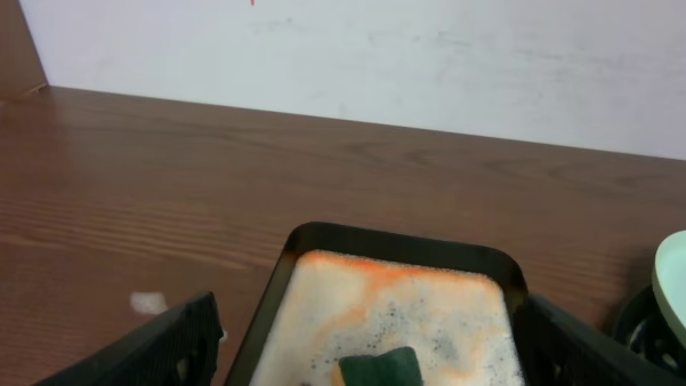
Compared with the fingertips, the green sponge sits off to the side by 13 mm to the right.
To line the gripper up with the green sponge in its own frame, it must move 122 mm down.
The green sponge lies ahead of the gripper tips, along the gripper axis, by 75 mm.
